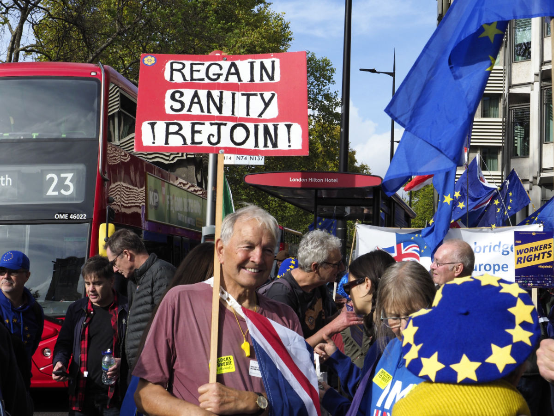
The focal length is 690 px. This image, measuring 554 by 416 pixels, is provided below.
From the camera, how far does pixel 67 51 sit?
701 inches

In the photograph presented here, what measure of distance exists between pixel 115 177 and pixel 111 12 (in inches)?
449

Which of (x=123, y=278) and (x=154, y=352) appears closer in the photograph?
(x=154, y=352)

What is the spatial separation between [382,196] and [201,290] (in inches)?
362

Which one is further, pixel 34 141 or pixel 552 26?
pixel 34 141

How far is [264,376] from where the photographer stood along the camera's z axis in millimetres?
2939

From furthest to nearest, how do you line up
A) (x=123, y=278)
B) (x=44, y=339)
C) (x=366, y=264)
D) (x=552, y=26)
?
(x=44, y=339) > (x=123, y=278) > (x=366, y=264) > (x=552, y=26)

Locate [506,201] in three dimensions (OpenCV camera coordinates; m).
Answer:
(5.31, -0.16, 15.91)

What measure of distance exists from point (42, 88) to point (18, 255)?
510 cm

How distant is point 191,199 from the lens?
1428 centimetres

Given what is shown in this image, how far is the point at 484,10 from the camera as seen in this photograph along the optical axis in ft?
14.7

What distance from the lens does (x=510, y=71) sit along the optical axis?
30.4 metres

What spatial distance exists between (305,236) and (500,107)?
113 ft

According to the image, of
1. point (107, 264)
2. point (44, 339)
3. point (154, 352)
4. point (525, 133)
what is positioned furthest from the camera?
point (525, 133)

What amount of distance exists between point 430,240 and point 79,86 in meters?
5.71

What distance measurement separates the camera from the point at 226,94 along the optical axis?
3811 mm

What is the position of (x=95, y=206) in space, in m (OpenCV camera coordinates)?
(-2.41, -0.02, 9.12)

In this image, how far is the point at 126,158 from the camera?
10422 millimetres

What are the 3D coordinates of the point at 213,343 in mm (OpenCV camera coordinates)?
(-267, 570, 2891)

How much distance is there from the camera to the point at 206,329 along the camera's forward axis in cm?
297

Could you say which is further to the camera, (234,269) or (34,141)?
(34,141)

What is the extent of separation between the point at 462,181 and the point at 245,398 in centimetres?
1326

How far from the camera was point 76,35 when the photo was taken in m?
18.1
